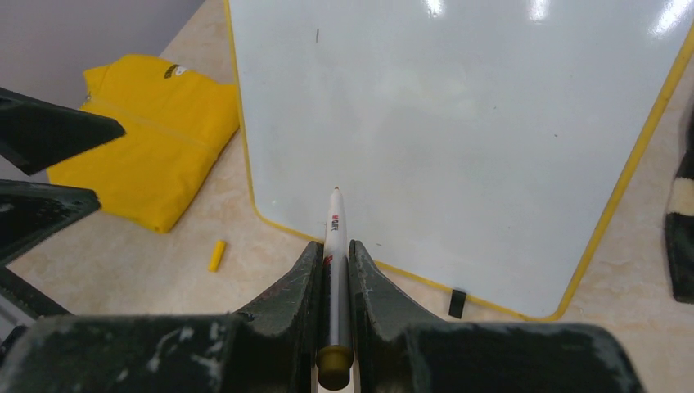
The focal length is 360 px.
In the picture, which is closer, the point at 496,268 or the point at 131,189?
the point at 496,268

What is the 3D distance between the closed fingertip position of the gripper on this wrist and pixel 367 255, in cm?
2.6

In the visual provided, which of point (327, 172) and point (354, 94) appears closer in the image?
point (354, 94)

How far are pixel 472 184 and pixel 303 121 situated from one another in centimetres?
16.7

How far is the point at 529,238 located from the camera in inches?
11.36

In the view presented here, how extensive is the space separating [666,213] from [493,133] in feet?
0.810

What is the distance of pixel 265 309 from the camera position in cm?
7.9

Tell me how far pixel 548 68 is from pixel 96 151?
24.00 inches

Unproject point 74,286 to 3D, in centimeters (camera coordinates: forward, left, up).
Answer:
(49.4, 38.5, -12.4)

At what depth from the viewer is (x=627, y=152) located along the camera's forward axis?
23.0cm

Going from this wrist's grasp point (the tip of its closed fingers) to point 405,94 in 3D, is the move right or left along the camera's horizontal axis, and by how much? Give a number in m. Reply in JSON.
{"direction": "right", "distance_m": 0.050}

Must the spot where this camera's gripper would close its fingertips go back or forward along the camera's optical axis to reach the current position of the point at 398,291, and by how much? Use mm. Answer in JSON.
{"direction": "back", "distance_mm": 56}

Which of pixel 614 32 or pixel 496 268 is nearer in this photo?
pixel 614 32

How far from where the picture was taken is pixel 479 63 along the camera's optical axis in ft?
0.812

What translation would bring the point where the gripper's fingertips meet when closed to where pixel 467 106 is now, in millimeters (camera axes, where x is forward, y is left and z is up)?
(115, -94, 90)

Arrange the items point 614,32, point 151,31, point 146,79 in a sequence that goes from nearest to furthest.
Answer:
point 614,32
point 146,79
point 151,31

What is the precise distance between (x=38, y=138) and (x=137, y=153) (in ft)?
0.980

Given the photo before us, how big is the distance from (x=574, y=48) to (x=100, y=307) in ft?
1.924

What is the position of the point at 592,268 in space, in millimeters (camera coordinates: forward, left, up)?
(353, -248, -71)

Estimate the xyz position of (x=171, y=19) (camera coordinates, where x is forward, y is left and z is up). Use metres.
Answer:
(0.762, 0.382, 0.390)

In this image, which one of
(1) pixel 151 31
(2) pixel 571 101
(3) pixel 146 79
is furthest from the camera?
(1) pixel 151 31

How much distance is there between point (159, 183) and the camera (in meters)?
0.501

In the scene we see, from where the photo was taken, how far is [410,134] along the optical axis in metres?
0.297

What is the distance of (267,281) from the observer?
43.0cm

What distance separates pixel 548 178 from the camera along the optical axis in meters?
0.261

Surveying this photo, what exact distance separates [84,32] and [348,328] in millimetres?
781

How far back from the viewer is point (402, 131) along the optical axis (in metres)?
0.299
